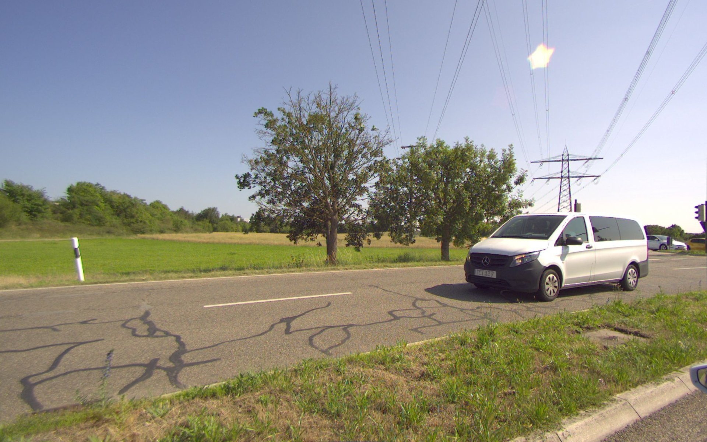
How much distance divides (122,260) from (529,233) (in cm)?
2020

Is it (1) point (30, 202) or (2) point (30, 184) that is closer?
(1) point (30, 202)

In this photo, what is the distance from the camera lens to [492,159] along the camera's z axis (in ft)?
54.3

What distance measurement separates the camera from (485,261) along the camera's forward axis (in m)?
8.47

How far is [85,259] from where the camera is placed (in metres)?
20.1

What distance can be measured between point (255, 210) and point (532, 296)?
34.1 feet

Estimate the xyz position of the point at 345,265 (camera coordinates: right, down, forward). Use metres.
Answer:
(-0.33, 1.30, 11.95)

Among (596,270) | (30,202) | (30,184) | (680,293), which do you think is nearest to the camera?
(680,293)

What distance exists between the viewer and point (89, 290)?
7267 mm

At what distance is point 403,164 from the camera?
691 inches

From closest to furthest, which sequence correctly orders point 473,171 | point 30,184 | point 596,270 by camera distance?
point 596,270 → point 473,171 → point 30,184

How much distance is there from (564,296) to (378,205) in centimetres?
1201

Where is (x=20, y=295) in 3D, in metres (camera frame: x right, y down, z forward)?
(-6.19, 1.27, 6.68)

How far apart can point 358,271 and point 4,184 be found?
67.3 metres

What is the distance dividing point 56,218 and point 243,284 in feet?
225

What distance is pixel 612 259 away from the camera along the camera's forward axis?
338 inches

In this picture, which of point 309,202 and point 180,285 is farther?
point 309,202

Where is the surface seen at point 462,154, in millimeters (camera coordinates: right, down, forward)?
(4703, -2965, 16091)

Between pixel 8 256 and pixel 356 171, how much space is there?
63.3 feet

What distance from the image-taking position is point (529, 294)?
7.64 meters

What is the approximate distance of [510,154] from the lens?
17.2 metres

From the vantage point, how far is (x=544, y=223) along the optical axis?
9.47 metres

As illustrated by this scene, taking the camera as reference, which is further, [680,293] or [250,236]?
[250,236]
